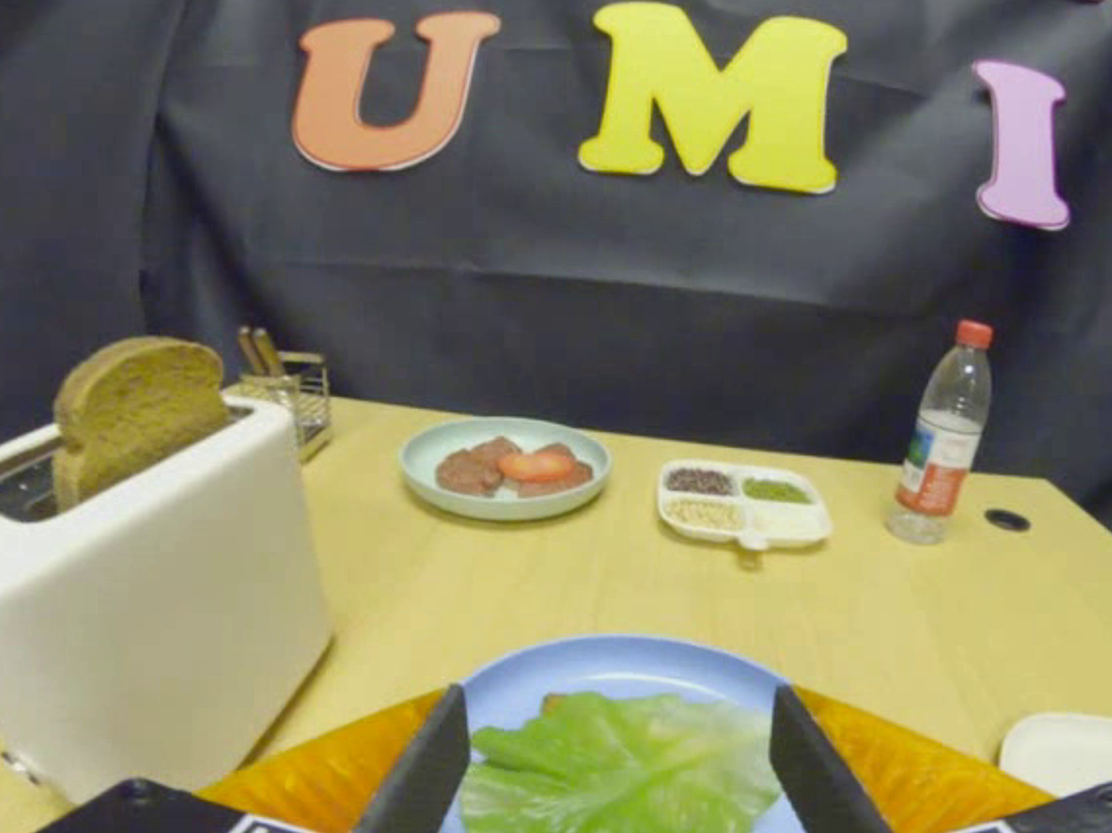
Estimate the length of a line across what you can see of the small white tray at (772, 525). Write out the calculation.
Actual size ~ 16.0 cm
Edges: (657, 497), (828, 516)
Size in pixels = sqrt((828 - 657)**2 + (516 - 497)**2) = 172 px
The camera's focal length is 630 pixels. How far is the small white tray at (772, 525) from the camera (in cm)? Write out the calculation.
Distance from the camera = focal length * actual size / size in pixels = 630 * 16.0 / 172 = 58.6 cm
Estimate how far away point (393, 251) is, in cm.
80.0
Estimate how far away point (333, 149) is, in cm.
74.6
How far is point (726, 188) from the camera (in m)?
0.79
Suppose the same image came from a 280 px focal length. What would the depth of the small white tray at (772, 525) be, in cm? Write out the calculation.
Distance from the camera = focal length * actual size / size in pixels = 280 * 16.0 / 172 = 26.0 cm
